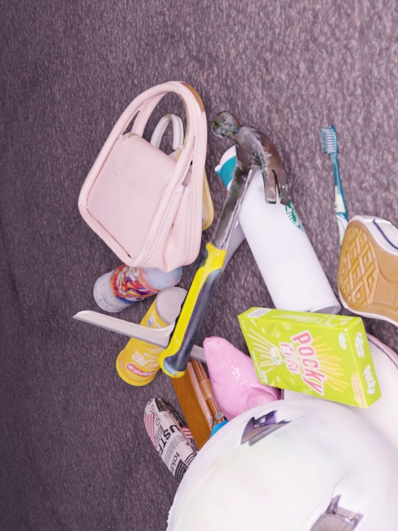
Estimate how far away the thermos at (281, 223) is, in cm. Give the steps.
Edges: (232, 147), (310, 312)
Actual size across the view ≈ 20.7 cm
Size in the image = sqrt((310 - 232)^2 + (312 - 147)^2) = 183 px
Focal length ≈ 690 px
Depth = focal length * actual size / size in the image = 690 * 20.7 / 183 = 78.0 cm
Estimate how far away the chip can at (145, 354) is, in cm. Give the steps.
Edges: (183, 288), (126, 382)
Actual size across the view ≈ 17.4 cm
Size in the image = sqrt((183 - 126)^2 + (382 - 288)^2) = 110 px
Depth = focal length * actual size / size in the image = 690 * 17.4 / 110 = 109.1 cm
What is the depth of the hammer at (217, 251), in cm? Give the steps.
Edges: (233, 115), (174, 377)
Actual size across the view ≈ 30.9 cm
Size in the image = sqrt((233 - 174)^2 + (377 - 115)^2) = 269 px
Depth = focal length * actual size / size in the image = 690 * 30.9 / 269 = 79.3 cm
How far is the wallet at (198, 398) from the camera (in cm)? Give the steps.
Edges: (190, 358), (198, 449)
Actual size across the view ≈ 13.6 cm
Size in the image = sqrt((198 - 190)^2 + (449 - 358)^2) = 91 px
Depth = focal length * actual size / size in the image = 690 * 13.6 / 91 = 103.1 cm
